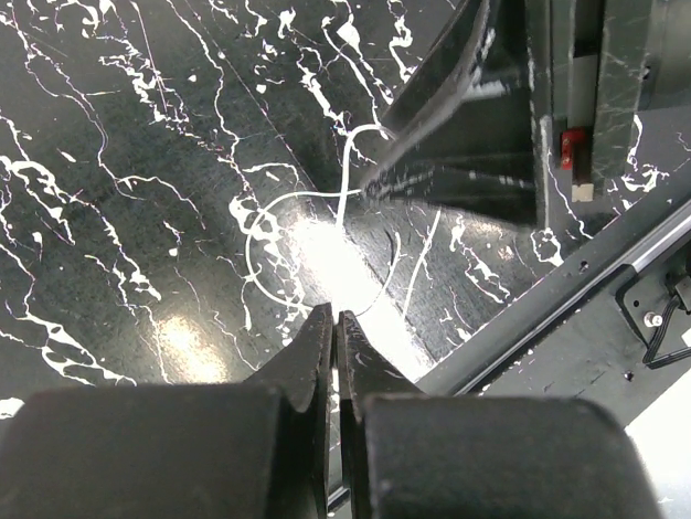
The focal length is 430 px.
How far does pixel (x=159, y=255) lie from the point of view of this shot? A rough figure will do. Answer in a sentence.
In this image, the depth of pixel (x=159, y=255) is roughly 31 centimetres.

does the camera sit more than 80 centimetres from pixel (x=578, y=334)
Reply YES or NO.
NO

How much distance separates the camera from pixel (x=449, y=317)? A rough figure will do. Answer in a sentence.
The distance between the lens and pixel (x=449, y=317) is 35 centimetres.

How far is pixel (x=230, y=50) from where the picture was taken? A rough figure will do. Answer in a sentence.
Relative to the camera, pixel (x=230, y=50) sits at a depth of 31 centimetres.

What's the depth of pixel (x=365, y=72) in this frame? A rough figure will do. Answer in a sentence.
From the viewpoint of this photo, pixel (x=365, y=72) is 33 centimetres away.

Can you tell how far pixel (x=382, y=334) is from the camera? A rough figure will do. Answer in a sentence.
The camera depth at pixel (x=382, y=334) is 35 centimetres.

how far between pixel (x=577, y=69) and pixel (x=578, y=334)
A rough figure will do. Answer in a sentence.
Between pixel (x=577, y=69) and pixel (x=578, y=334), the distance is 31 centimetres.

